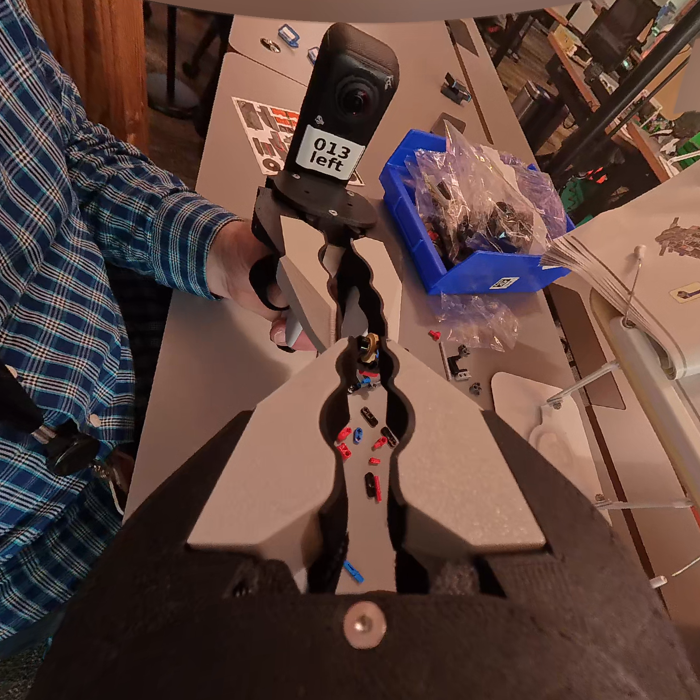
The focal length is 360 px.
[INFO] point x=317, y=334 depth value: 17 cm.
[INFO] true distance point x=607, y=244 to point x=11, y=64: 51 cm.
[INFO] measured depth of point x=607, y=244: 40 cm.
